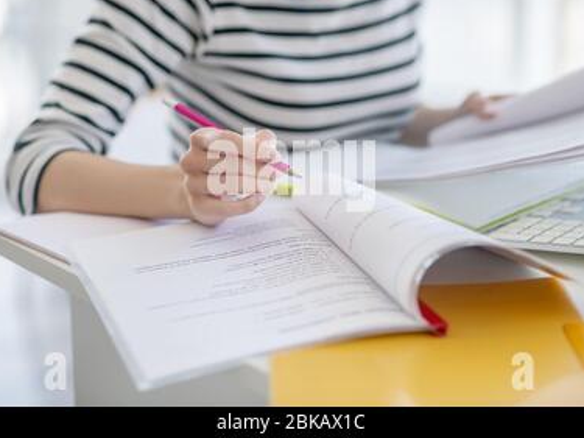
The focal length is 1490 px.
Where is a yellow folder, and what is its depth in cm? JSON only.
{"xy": [461, 360], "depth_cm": 109.8}
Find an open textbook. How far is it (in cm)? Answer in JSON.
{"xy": [268, 281], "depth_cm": 120.1}
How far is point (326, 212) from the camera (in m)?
1.307
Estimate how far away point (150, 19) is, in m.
1.640
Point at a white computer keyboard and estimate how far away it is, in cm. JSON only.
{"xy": [580, 222], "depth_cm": 135.0}
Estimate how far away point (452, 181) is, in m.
1.494
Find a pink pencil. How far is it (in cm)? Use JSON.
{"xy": [211, 123], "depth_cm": 136.9}
